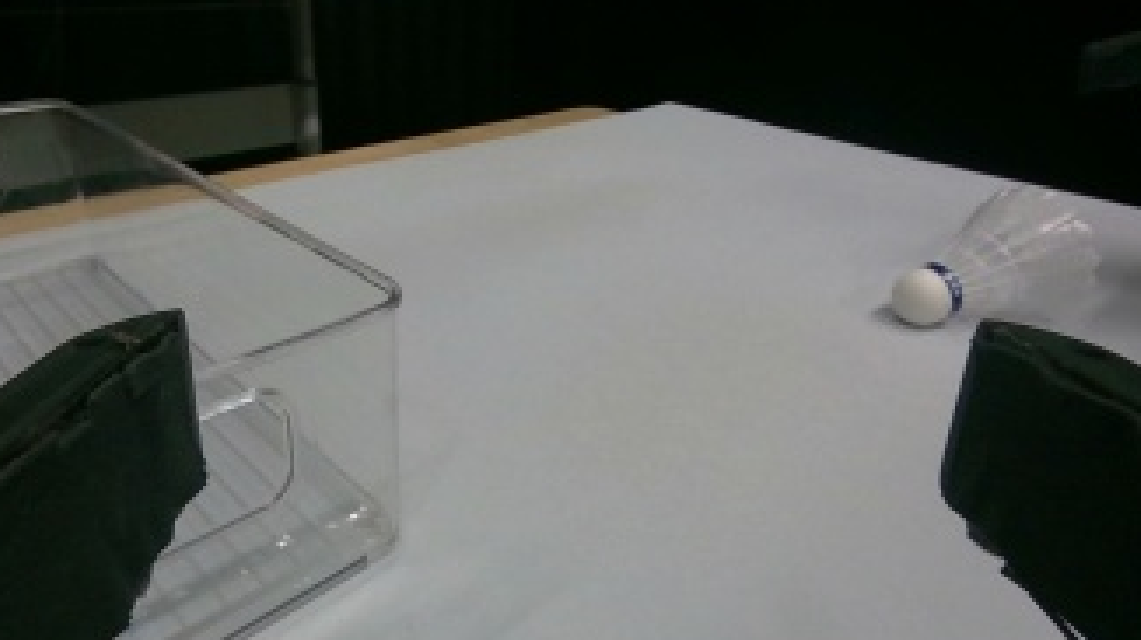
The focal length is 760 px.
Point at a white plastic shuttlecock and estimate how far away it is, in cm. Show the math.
Location: (1016, 260)
Endpoints: (928, 263), (1090, 234)
Size in pixels = sqrt((1090 - 928)^2 + (263 - 234)^2) = 165 px
True size: about 7.6 cm
Depth = focal length * true size / size in pixels = 760 * 7.6 / 165 = 35.0 cm
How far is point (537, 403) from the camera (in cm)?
28.4
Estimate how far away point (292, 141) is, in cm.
175.3
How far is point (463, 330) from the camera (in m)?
0.328
